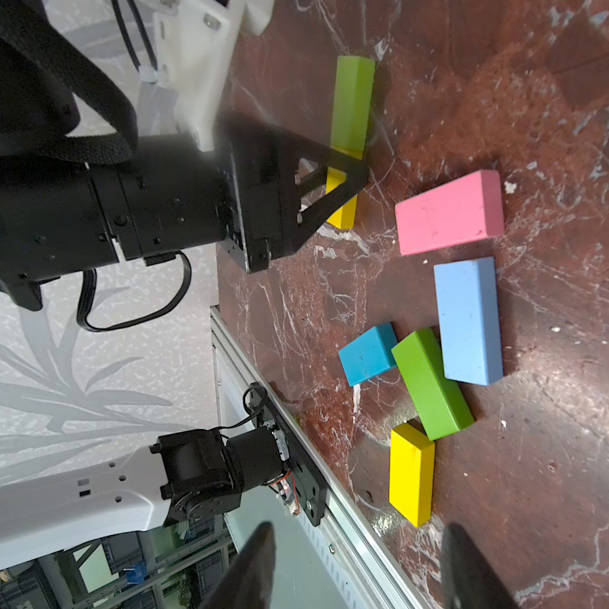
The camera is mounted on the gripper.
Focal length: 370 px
The yellow block at x=409, y=445 — how long is it? No need to be exact. Answer: 6 centimeters
